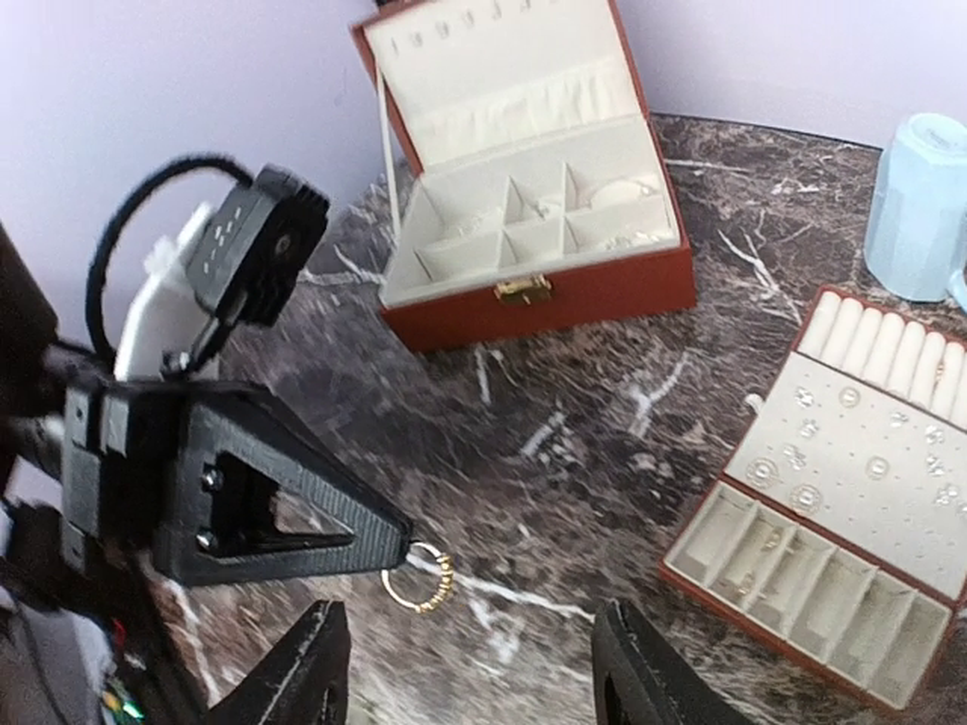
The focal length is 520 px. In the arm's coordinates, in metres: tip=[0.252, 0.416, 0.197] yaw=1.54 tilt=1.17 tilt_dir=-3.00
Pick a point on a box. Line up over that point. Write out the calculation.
Box: at (824, 542)
Spot straight below the gripper: (610, 677)
Error right in the image ≈ 0.120 m
Error up in the image ≈ 0.042 m
Image right, in the arm's axes = (cos(yaw), sin(yaw)) = (cos(1.54), sin(1.54)) = (0.031, 1.000)
Image up, in the arm's axes = (-sin(yaw), cos(yaw)) = (-1.000, 0.031)
Move = error right · image right + error up · image up = 0.120 · (0.031, 1.000) + 0.042 · (-1.000, 0.031) = (-0.038, 0.121) m
New position = tip + move = (0.252, 0.416) + (-0.038, 0.121) = (0.214, 0.537) m
Length of the move = √((-0.038)² + 0.121²) = 0.127 m
Lined up before moving (within 0.02 m)? 0.127 ≥ 0.02, so no
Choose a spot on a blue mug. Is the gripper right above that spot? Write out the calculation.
Blue mug: at (914, 249)
Spot straight below the gripper: (610, 677)
Error right in the image ≈ 0.249 m
Error up in the image ≈ 0.189 m
Image right, in the arm's axes = (cos(yaw), sin(yaw)) = (cos(1.54), sin(1.54)) = (0.031, 1.000)
Image up, in the arm's axes = (-sin(yaw), cos(yaw)) = (-1.000, 0.031)
Move = error right · image right + error up · image up = 0.249 · (0.031, 1.000) + 0.189 · (-1.000, 0.031) = (-0.181, 0.255) m
New position = tip + move = (0.252, 0.416) + (-0.181, 0.255) = (0.071, 0.671) m
Length of the move = √((-0.181)² + 0.255²) = 0.313 m
Lined up (within 0.02 m)? 0.313 ≥ 0.02, so no
